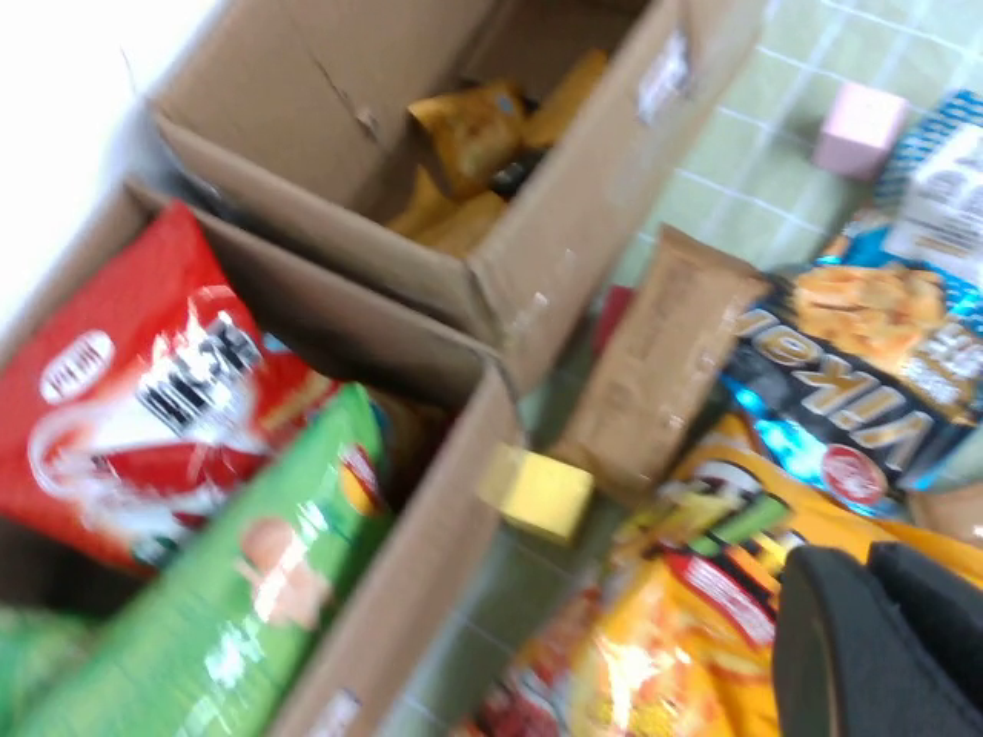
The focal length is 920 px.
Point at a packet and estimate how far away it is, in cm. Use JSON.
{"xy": [148, 398], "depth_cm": 39.0}
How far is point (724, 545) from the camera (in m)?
0.401
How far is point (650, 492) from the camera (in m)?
0.482
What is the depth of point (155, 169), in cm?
43.0
